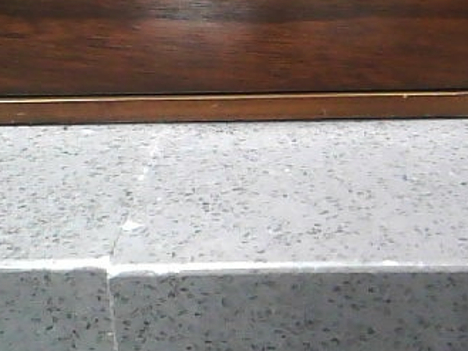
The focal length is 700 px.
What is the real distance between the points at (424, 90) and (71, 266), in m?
0.186
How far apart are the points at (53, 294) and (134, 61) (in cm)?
12.9
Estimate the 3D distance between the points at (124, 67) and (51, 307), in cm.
12.9
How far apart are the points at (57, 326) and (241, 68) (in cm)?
14.7
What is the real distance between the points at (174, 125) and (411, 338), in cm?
16.0
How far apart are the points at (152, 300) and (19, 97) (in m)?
0.153
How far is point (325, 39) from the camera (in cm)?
33.4
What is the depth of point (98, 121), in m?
0.345
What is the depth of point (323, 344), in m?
0.248
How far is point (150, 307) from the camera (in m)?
0.242
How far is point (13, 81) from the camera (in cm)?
33.8
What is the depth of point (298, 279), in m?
0.239
